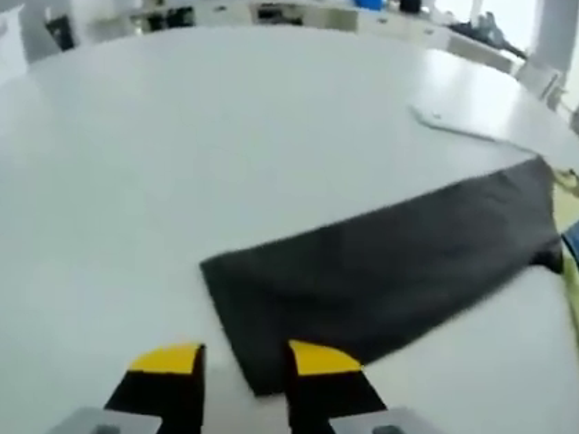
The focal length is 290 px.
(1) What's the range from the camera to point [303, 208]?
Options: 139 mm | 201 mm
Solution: 201 mm
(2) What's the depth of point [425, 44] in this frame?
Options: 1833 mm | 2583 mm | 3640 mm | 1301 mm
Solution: 1833 mm
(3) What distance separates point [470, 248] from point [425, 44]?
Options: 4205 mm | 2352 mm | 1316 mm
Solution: 2352 mm
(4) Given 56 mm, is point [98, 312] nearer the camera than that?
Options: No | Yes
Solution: No
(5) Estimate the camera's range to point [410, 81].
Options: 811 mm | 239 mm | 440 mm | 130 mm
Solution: 440 mm
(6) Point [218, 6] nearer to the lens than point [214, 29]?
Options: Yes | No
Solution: No
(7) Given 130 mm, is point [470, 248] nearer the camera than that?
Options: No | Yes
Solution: No
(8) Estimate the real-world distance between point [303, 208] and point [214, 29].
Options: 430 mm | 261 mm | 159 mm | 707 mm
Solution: 707 mm
